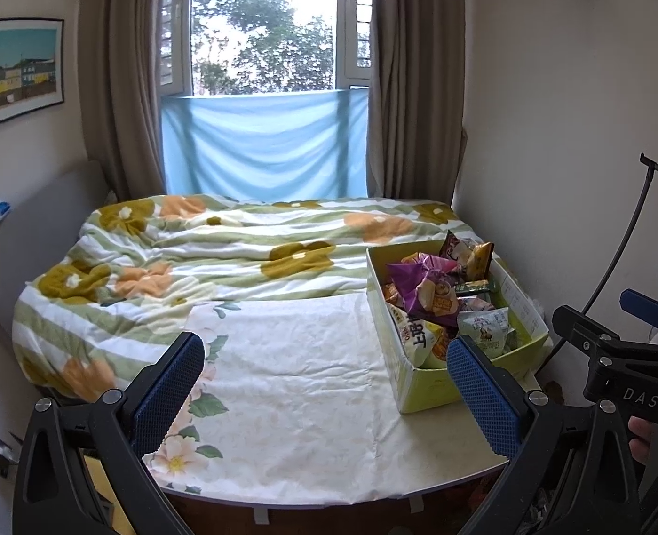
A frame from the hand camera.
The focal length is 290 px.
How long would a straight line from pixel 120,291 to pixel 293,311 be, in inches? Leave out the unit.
30.4
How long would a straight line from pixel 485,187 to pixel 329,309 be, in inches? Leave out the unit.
44.6
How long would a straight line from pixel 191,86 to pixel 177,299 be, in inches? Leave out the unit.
44.5
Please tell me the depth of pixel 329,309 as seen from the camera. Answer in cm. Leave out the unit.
64.8
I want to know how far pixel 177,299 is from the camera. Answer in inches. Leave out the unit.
37.3
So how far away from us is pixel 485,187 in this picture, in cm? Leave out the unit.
128.3
